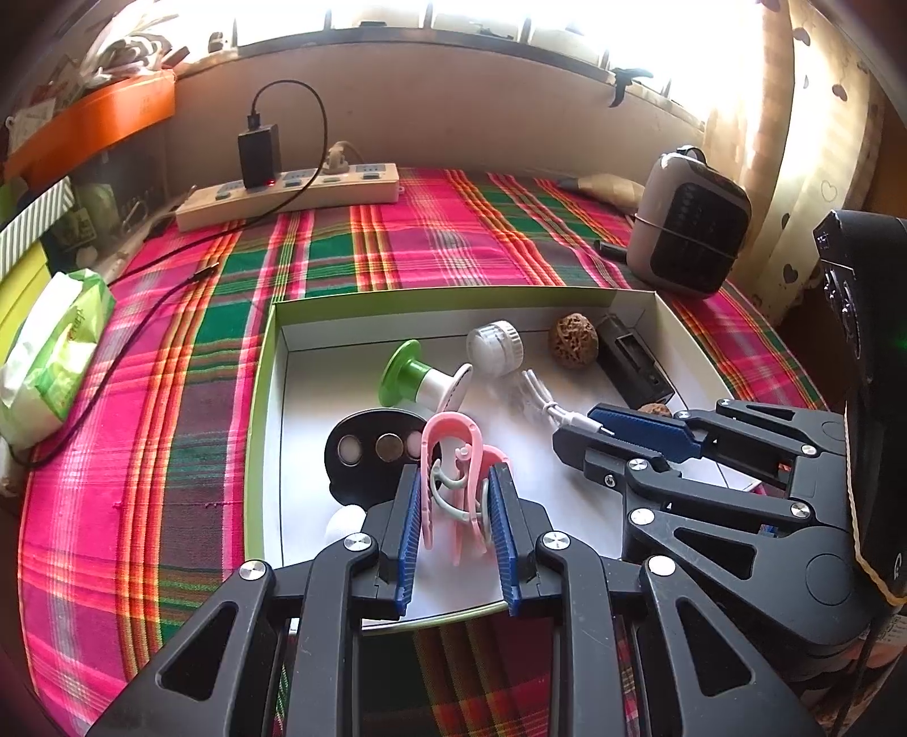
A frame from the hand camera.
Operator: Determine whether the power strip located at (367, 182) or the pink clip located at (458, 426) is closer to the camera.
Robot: pink clip
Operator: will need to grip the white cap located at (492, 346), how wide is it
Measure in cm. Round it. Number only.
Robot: 3
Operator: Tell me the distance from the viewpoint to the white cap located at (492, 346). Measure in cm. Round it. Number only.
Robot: 17
